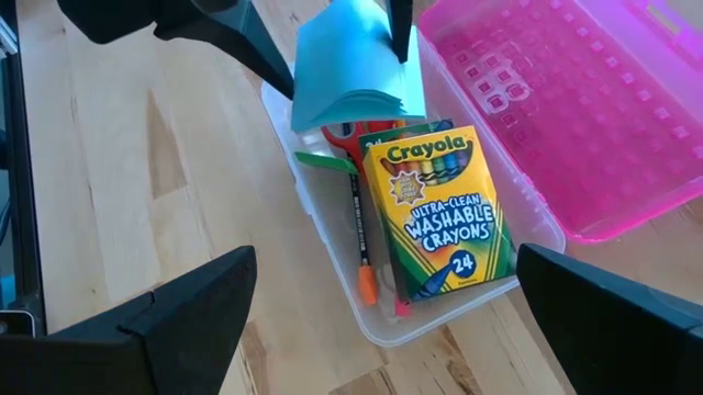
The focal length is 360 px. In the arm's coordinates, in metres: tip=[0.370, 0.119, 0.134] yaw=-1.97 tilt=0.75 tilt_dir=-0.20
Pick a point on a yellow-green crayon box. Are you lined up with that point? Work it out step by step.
Yellow-green crayon box: at (441, 209)
Going straight down, the gripper lands at: (407, 297)
Offset right in the picture ≈ 0.023 m
Offset up in the picture ≈ 0.051 m
Picture right, in the arm's axes = (cos(yaw), sin(yaw)) = (cos(-1.97), sin(-1.97)) = (-0.389, -0.921)
Picture up, in the arm's axes = (-sin(yaw), cos(yaw)) = (0.921, -0.389)
Move = offset right × picture right + offset up × picture up = 0.023 × (-0.389, -0.921) + 0.051 × (0.921, -0.389) = (0.038, -0.041) m
New position = tip + move = (0.370, 0.119) + (0.038, -0.041) = (0.408, 0.078) m
Distance to move = √(0.038² + (-0.041)²) = 0.056 m
Lined up (within 0.02 m)? 0.056 ≥ 0.02, so no
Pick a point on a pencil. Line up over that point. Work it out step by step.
Pencil: at (359, 241)
Going straight down, the gripper lands at: (407, 297)
Offset right in the picture ≈ -0.033 m
Offset up in the picture ≈ 0.042 m
Picture right, in the arm's axes = (cos(yaw), sin(yaw)) = (cos(-1.97), sin(-1.97)) = (-0.389, -0.921)
Picture up, in the arm's axes = (-sin(yaw), cos(yaw)) = (0.921, -0.389)
Move = offset right × picture right + offset up × picture up = -0.033 × (-0.389, -0.921) + 0.042 × (0.921, -0.389) = (0.052, 0.014) m
New position = tip + move = (0.370, 0.119) + (0.052, 0.014) = (0.422, 0.133) m
Distance to move = √(0.052² + 0.014²) = 0.054 m
Lined up to begin with (within 0.02 m)? 0.054 ≥ 0.02, so no
